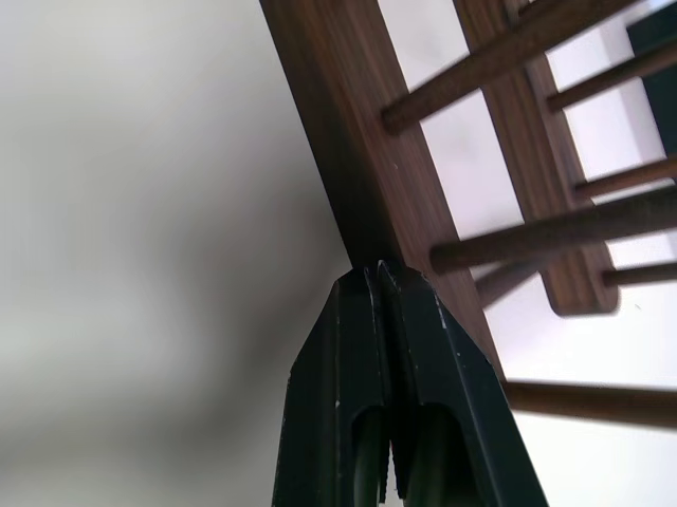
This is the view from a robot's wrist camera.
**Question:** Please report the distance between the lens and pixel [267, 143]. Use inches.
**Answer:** 4.2

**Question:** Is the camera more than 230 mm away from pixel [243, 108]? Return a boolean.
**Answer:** False

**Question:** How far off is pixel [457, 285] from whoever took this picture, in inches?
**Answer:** 4.1

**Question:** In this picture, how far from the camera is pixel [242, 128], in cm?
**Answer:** 10.4

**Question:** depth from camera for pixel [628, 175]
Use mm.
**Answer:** 161

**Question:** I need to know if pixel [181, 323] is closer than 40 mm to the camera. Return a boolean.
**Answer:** False

